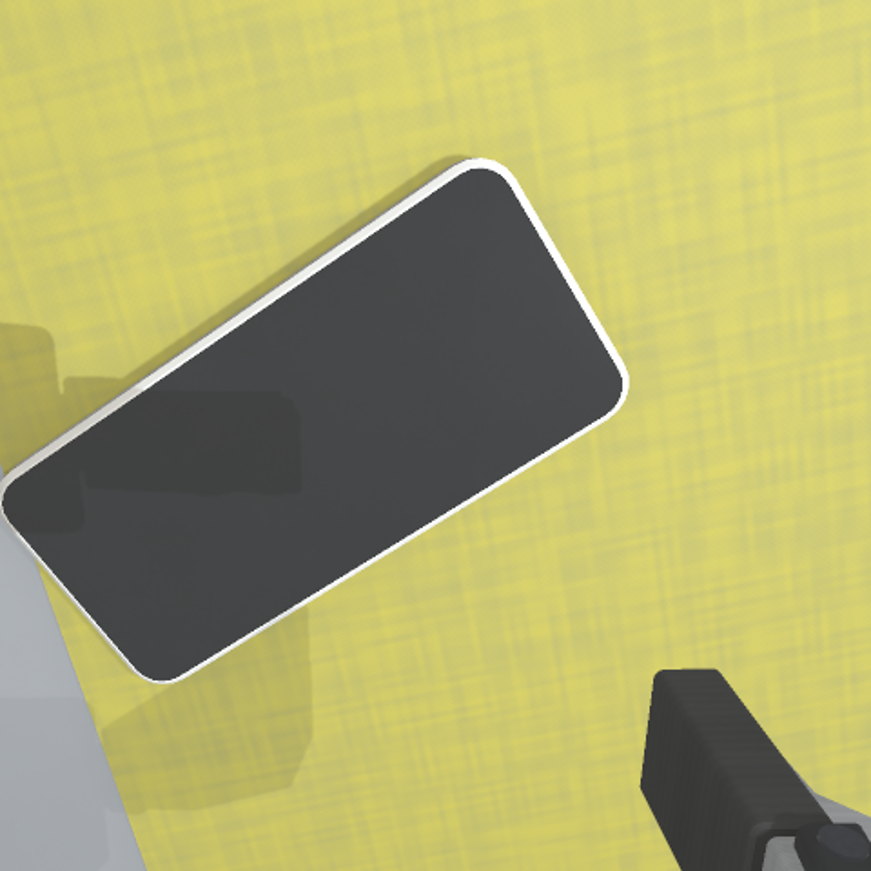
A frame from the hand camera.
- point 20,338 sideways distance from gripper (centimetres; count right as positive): -7.1
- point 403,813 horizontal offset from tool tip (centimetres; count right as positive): 2.7
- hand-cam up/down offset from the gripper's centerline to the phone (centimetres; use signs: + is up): 1.3
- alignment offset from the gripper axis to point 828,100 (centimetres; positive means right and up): [11.7, 8.7]
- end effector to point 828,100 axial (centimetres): 11.1
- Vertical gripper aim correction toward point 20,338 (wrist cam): up
